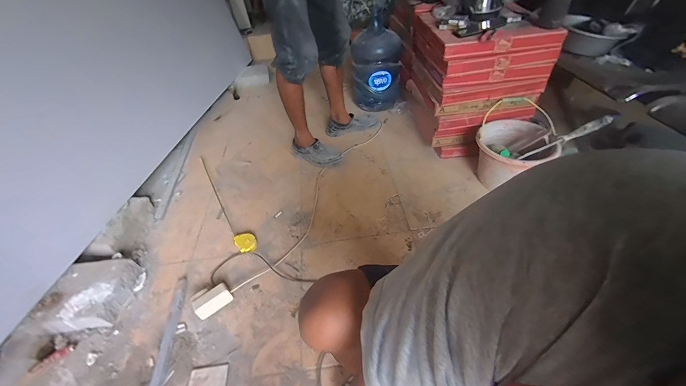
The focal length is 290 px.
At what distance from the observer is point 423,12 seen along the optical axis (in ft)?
4.078

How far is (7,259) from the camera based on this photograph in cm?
101.6

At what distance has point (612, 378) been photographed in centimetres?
12.1

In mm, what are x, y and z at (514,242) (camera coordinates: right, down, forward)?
(85, 25, 143)

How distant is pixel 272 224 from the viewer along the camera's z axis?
1129mm

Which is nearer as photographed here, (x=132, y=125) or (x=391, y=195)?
(x=391, y=195)

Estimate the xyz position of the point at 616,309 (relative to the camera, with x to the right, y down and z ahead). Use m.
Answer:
(0.110, 0.047, 0.116)

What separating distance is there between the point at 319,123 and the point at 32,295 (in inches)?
52.39

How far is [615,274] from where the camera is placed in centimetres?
11.4

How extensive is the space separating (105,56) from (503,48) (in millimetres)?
1921

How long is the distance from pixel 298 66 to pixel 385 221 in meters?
0.668

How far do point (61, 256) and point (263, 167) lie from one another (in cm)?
86.5

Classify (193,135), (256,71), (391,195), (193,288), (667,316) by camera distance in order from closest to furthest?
(667,316) → (193,288) → (391,195) → (193,135) → (256,71)

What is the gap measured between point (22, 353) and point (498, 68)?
68.49 inches

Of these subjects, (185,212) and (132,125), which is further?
(132,125)

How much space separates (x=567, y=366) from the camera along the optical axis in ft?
0.428

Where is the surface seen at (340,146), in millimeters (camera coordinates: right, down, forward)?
(-13, -234, 1439)

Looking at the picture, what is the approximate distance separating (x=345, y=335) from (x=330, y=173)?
945 millimetres

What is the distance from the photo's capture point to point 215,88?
2060mm

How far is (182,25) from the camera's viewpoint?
182.7 centimetres

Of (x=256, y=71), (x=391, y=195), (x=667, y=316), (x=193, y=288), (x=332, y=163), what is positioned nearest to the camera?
(x=667, y=316)

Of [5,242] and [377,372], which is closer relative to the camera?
[377,372]

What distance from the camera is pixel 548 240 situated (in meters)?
0.130
